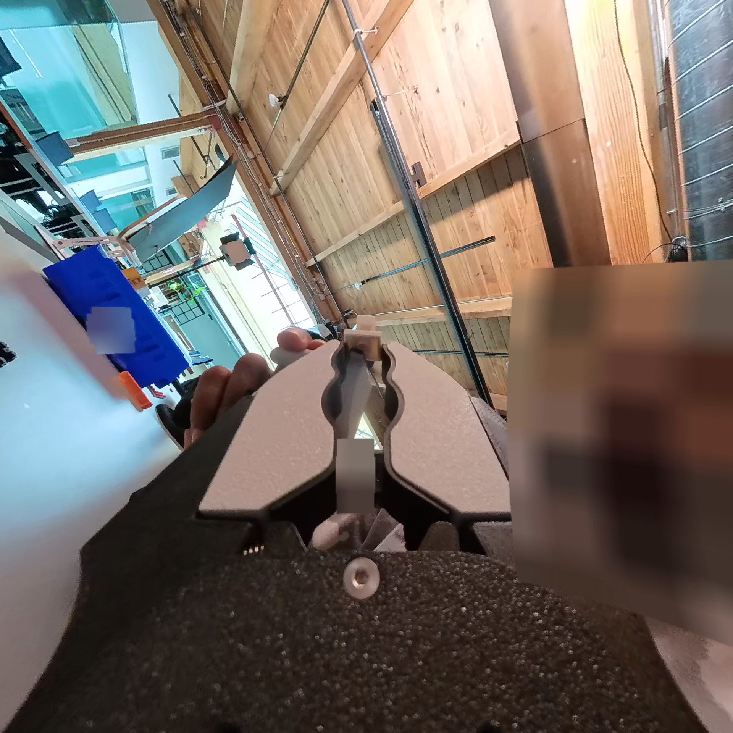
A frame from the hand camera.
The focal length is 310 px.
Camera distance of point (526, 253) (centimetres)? 262.2 centimetres
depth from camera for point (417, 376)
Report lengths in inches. 4.1 inches
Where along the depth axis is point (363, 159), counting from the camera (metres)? 3.480 metres
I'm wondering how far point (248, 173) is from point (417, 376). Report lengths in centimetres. 602.5 centimetres
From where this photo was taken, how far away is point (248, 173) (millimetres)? 4911 millimetres
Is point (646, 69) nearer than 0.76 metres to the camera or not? no
